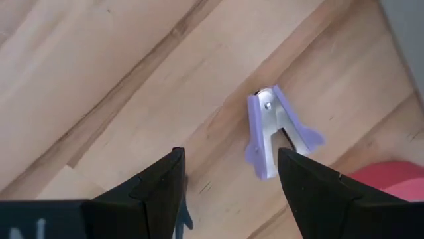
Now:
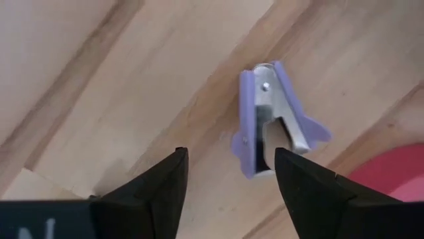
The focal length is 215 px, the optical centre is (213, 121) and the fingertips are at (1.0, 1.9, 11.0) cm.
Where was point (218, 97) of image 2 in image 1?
[231, 116]
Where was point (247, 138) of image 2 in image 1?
[257, 146]
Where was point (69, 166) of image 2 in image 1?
[104, 165]
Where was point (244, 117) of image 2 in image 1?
[254, 131]
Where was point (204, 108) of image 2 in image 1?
[219, 124]
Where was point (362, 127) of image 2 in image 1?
[347, 144]
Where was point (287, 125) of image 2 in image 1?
[289, 134]
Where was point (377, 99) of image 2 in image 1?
[358, 122]
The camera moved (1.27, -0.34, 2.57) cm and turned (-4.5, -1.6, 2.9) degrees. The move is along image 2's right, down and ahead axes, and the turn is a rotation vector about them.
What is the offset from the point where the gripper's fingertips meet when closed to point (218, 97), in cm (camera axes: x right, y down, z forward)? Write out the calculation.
Match in image 1: (231, 116)
Lens distortion: small
With the camera's turn undone = (231, 116) rotated by (4.5, 1.6, -2.9) degrees = (236, 98)
Shift in x = 236 − 218 = 18 px
Pixels from centre = 236 − 213 = 23 px
Depth = (focal length × move right − pixels from centre × move ahead) / shift = (215 × 1.27 − 23 × 2.57) / 18 = (273.05 − 59.11) / 18 = 213.94 / 18 = 11.9 cm
Right of the camera = (x − centre x) × depth / focal length = (218 − 213) × 11.9 / 215 = 0.3 cm
Down from the camera = (y − centre y) × depth / focal length = (97 − 121) × 11.9 / 215 = -1.3 cm
Offset = (right, down, depth) − fingertips = (0.3, -1.3, 11.9) − (1.0, 1.9, 11.0) = (-0.7, -3.2, 0.9) cm
Between the fingers? no
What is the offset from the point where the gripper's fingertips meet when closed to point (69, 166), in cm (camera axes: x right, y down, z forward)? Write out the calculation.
Match in image 1: (104, 165)
Lens distortion: small
With the camera's turn undone = (104, 165) rotated by (4.5, 1.6, -2.9) degrees = (115, 152)
Shift in x = 115 − 69 = 46 px
Pixels from centre = 115 − 213 = -98 px
Depth = (focal length × move right − pixels from centre × move ahead) / shift = (215 × 1.27 − (-98) × 2.57) / 46 = (273.05 − (-251.86)) / 46 = 524.91 / 46 = 11.4 cm
Right of the camera = (x − centre x) × depth / focal length = (69 − 213) × 11.4 / 215 = -7.6 cm
Down from the camera = (y − centre y) × depth / focal length = (166 − 121) × 11.4 / 215 = 2.4 cm
Offset = (right, down, depth) − fingertips = (-7.6, 2.4, 11.4) − (1.0, 1.9, 11.0) = (-8.6, 0.5, 0.4) cm
Between the fingers? no
